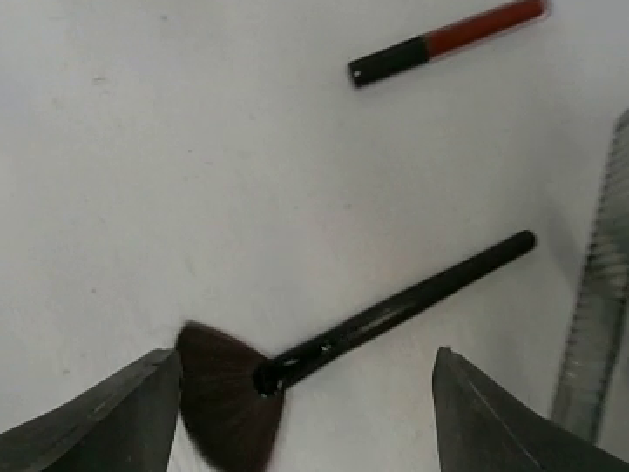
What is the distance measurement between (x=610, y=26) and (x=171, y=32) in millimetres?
217

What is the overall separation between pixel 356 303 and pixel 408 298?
26 millimetres

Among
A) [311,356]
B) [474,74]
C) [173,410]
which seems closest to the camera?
[173,410]

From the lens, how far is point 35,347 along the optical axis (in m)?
0.330

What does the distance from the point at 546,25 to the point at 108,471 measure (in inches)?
12.25

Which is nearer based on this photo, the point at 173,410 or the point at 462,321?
the point at 173,410

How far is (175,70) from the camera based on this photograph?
0.345m

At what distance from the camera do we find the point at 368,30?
34.4 cm

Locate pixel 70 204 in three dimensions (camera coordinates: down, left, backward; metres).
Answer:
(-0.015, 0.119, -0.338)

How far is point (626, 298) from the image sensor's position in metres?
0.222

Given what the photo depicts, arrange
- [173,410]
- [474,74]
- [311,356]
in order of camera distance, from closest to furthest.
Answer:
1. [173,410]
2. [311,356]
3. [474,74]

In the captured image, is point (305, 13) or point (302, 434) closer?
point (302, 434)

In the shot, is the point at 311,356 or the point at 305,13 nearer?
the point at 311,356

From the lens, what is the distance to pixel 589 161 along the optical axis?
13.02 inches

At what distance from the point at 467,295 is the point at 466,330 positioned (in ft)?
0.055

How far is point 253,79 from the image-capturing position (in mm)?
343

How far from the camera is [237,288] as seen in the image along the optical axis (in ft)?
1.081

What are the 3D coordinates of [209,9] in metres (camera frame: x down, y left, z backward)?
(-0.111, 0.051, -0.348)

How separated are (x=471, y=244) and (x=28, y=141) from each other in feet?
0.729

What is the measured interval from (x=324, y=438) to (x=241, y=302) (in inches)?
3.00

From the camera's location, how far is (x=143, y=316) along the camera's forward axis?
33.0 cm

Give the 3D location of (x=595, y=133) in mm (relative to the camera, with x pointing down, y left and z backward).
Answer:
(-50, -137, -332)

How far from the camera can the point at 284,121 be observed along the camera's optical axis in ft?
1.113
